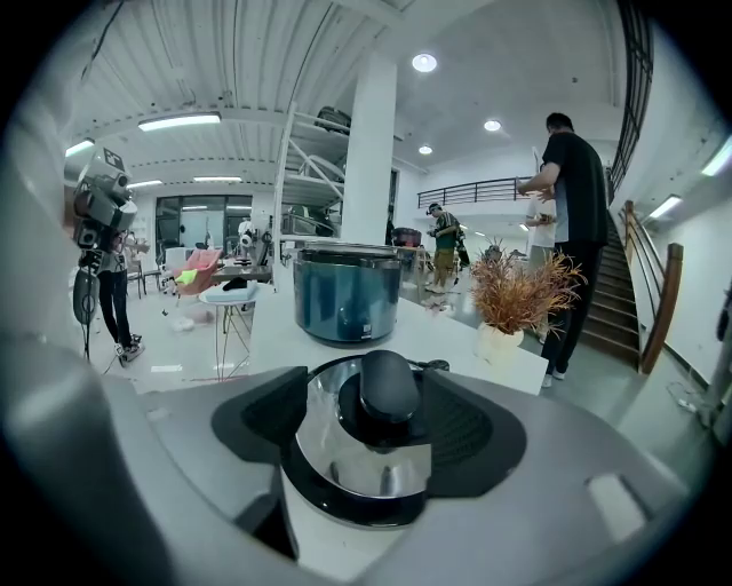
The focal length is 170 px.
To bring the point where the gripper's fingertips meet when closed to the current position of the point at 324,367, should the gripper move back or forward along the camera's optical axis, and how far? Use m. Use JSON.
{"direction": "forward", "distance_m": 0.150}

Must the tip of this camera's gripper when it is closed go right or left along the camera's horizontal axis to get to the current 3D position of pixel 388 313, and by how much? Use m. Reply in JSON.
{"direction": "right", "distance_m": 0.053}

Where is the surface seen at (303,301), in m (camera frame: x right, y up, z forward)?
(-0.128, -0.028, 0.339)

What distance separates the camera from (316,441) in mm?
165

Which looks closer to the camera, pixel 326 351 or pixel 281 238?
pixel 326 351

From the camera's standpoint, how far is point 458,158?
201.57 inches

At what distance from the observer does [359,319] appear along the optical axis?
1.089 feet

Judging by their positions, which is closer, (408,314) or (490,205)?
(408,314)

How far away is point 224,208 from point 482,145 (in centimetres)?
853.5

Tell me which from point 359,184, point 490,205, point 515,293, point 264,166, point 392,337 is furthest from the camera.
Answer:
point 490,205

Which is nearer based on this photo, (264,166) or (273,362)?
(273,362)

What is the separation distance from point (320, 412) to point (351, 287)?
207 millimetres

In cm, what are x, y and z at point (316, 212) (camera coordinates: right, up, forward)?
(-38.5, 57.7, 123.6)

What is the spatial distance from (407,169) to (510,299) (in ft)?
26.35

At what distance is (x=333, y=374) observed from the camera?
9.87 inches

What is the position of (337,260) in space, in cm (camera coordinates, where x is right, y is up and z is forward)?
(-5.1, 4.9, 30.3)

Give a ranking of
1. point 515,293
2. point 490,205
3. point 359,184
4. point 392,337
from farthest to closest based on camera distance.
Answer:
point 490,205 > point 359,184 > point 392,337 > point 515,293

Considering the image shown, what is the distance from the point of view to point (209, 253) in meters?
2.37

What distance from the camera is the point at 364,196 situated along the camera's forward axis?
1.03m

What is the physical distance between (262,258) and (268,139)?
2296 millimetres

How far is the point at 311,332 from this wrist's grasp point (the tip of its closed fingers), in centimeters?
26.5

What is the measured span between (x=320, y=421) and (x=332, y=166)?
61.76 inches

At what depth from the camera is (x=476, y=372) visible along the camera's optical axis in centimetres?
29.2

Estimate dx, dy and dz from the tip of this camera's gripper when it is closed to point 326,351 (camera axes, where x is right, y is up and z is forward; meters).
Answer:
(-0.077, -0.082, 0.238)

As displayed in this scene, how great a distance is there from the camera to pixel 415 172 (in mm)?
6618

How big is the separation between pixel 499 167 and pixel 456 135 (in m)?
1.74

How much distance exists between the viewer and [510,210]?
413.8 centimetres
